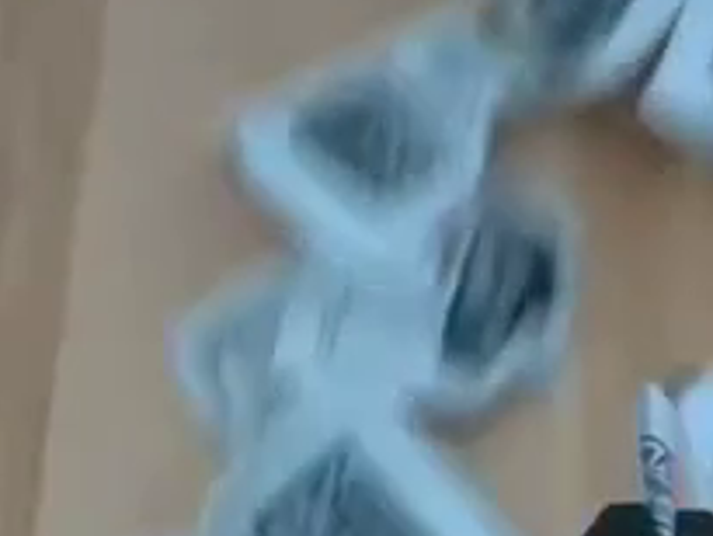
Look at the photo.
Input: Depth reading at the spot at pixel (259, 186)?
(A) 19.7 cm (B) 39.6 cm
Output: (A) 19.7 cm
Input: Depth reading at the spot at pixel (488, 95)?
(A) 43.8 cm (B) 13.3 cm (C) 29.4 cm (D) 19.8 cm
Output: (D) 19.8 cm
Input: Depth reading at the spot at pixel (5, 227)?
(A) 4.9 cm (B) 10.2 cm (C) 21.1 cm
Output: (C) 21.1 cm
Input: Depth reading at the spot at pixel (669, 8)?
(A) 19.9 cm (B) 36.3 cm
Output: (A) 19.9 cm
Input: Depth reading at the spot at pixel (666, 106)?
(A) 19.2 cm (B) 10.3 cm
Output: (A) 19.2 cm
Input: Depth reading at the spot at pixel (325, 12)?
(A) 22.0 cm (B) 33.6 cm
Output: (A) 22.0 cm
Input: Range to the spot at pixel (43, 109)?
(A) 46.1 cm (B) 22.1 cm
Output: (B) 22.1 cm
